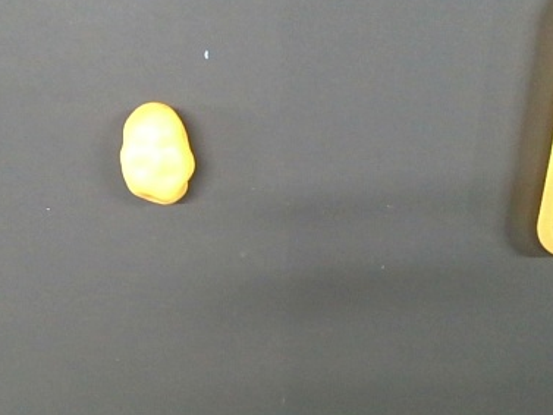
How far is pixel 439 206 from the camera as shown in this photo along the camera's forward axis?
0.603m

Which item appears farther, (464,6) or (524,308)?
(524,308)

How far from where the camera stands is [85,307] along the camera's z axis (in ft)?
1.938

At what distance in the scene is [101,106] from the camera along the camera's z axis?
0.540 metres

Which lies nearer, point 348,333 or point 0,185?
point 0,185

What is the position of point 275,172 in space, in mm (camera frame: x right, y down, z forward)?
(-3, -34, 575)

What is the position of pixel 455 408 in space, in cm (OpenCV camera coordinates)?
(20.6, 23.4, 67.1)

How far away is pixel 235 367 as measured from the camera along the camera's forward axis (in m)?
0.628

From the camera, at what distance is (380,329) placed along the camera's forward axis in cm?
63.4

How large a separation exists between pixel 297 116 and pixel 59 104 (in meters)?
0.229

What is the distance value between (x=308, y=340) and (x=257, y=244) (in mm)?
128

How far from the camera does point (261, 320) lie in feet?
2.022

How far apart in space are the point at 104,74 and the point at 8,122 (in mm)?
107

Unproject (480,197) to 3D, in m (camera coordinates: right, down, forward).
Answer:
(0.204, -0.009, 0.605)

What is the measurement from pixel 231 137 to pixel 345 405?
336 millimetres

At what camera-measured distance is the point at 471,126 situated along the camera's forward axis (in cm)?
58.4

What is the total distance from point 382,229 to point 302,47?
199mm

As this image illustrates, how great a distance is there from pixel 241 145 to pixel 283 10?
129mm

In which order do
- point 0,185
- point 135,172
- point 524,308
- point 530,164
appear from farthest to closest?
point 524,308, point 530,164, point 0,185, point 135,172

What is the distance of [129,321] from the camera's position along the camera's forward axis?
0.601 meters

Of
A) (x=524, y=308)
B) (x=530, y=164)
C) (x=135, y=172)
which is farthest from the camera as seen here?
(x=524, y=308)

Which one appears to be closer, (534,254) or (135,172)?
(135,172)

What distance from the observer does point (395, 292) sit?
2.047 feet
